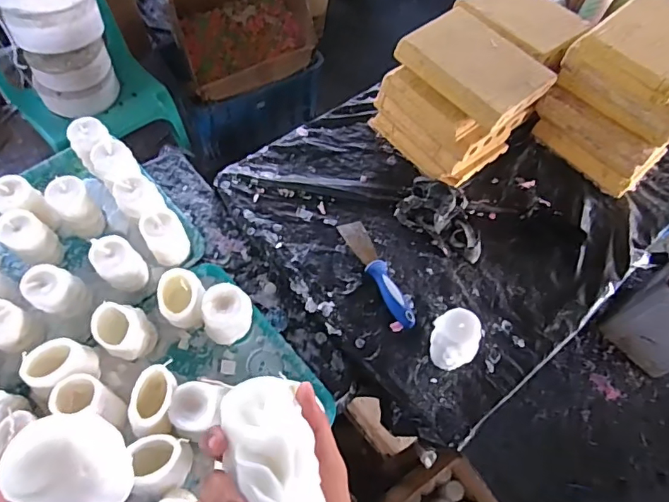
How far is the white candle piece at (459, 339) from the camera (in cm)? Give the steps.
Edges: (455, 307), (455, 369)
True size across the line of sight ~ 8.9 cm
Apparent size = 369 - 307 = 62 px
Focal length ~ 490 px
Distance = focal length * true size / apparent size = 490 * 8.9 / 62 = 70.3 cm
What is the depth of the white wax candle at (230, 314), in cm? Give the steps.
Edges: (226, 282), (226, 345)
True size across the line of sight ~ 9.6 cm
Apparent size = 345 - 282 = 63 px
Distance = focal length * true size / apparent size = 490 * 9.6 / 63 = 74.7 cm
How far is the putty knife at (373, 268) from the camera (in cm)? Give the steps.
Edges: (350, 223), (407, 329)
True size across the line of sight ~ 19.6 cm
Apparent size = sqrt((407 - 350)**2 + (329 - 223)**2) = 120 px
Distance = focal length * true size / apparent size = 490 * 19.6 / 120 = 80.0 cm
